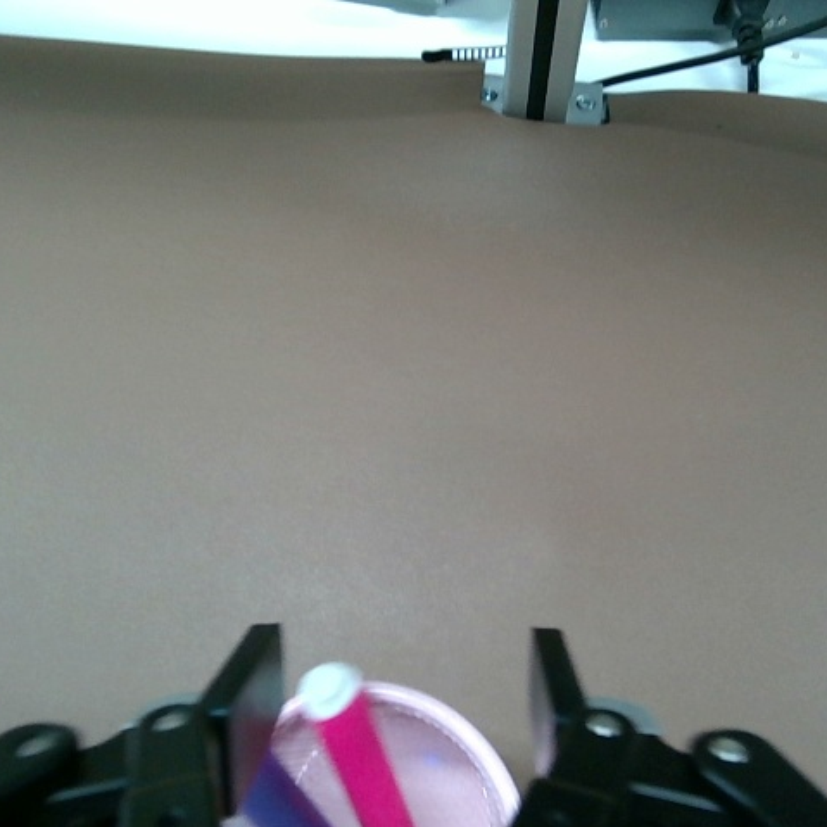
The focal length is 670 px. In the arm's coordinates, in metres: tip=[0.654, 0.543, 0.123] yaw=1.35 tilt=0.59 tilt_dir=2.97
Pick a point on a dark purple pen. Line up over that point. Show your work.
Dark purple pen: at (282, 798)
Going straight down, the gripper lands at: (437, 700)
Offset right in the picture ≈ -0.039 m
Offset up in the picture ≈ -0.031 m
Picture right, in the arm's axes = (cos(yaw), sin(yaw)) = (cos(1.35), sin(1.35)) = (0.219, 0.976)
Picture up, in the arm's axes = (-sin(yaw), cos(yaw)) = (-0.976, 0.219)
Move = offset right × picture right + offset up × picture up = -0.039 × (0.219, 0.976) + (-0.031) × (-0.976, 0.219) = (0.022, -0.045) m
New position = tip + move = (0.654, 0.543) + (0.022, -0.045) = (0.676, 0.498) m
Length of the move = √(0.022² + (-0.045)²) = 0.050 m
Lined up to begin with (within 0.02 m)? 0.050 ≥ 0.02, so no
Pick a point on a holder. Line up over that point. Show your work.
Holder: at (460, 751)
Going straight down, the gripper lands at: (437, 700)
Offset right in the picture ≈ 0.011 m
Offset up in the picture ≈ -0.020 m
Picture right, in the arm's axes = (cos(yaw), sin(yaw)) = (cos(1.35), sin(1.35)) = (0.219, 0.976)
Picture up, in the arm's axes = (-sin(yaw), cos(yaw)) = (-0.976, 0.219)
Move = offset right × picture right + offset up × picture up = 0.011 × (0.219, 0.976) + (-0.020) × (-0.976, 0.219) = (0.022, 0.006) m
New position = tip + move = (0.654, 0.543) + (0.022, 0.006) = (0.676, 0.549) m
Length of the move = √(0.022² + 0.006²) = 0.023 m
Lined up to begin with (within 0.02 m)? 0.023 ≥ 0.02, so no
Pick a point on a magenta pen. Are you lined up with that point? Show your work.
Magenta pen: at (363, 760)
Going straight down, the gripper lands at: (437, 700)
Offset right in the picture ≈ -0.013 m
Offset up in the picture ≈ -0.022 m
Picture right, in the arm's axes = (cos(yaw), sin(yaw)) = (cos(1.35), sin(1.35)) = (0.219, 0.976)
Picture up, in the arm's axes = (-sin(yaw), cos(yaw)) = (-0.976, 0.219)
Move = offset right × picture right + offset up × picture up = -0.013 × (0.219, 0.976) + (-0.022) × (-0.976, 0.219) = (0.019, -0.018) m
New position = tip + move = (0.654, 0.543) + (0.019, -0.018) = (0.673, 0.525) m
Length of the move = √(0.019² + (-0.018)²) = 0.026 m
Lined up (within 0.02 m)? 0.026 ≥ 0.02, so no
